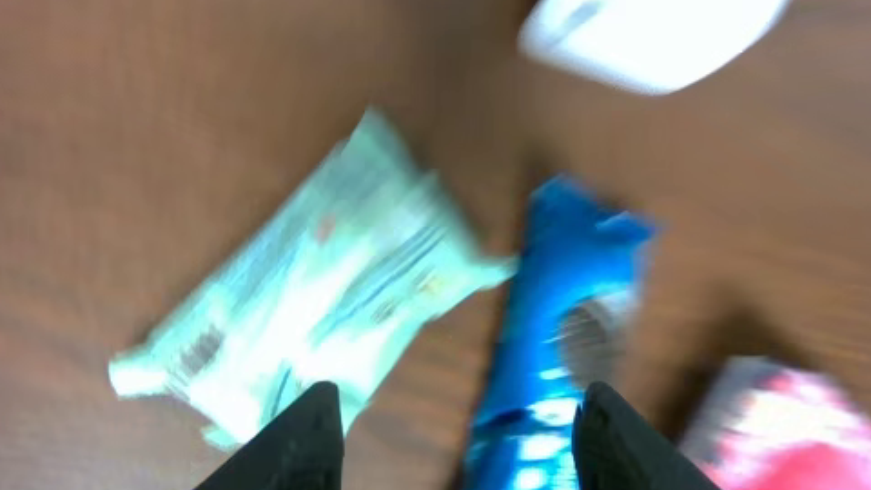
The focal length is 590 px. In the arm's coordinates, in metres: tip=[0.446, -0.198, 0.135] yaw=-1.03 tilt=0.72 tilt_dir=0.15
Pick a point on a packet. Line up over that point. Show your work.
Packet: pixel (309, 313)
Spot straight below the gripper: (347, 368)
Offset right in the picture ≈ -0.014 m
Offset up in the picture ≈ 0.019 m
Picture right, in the arm's axes = (cos(yaw), sin(yaw)) = (cos(-1.03), sin(-1.03)) = (0.515, -0.857)
Picture up, in the arm's axes = (-sin(yaw), cos(yaw)) = (0.857, 0.515)
Move = offset right × picture right + offset up × picture up = -0.014 × (0.515, -0.857) + 0.019 × (0.857, 0.515) = (0.009, 0.022) m
Goal = tip + move = (0.446, -0.198) + (0.009, 0.022) = (0.455, -0.176) m
Length of the move = √(0.009² + 0.022²) = 0.024 m
Already lined up (within 0.02 m)? 0.024 ≥ 0.02, so no
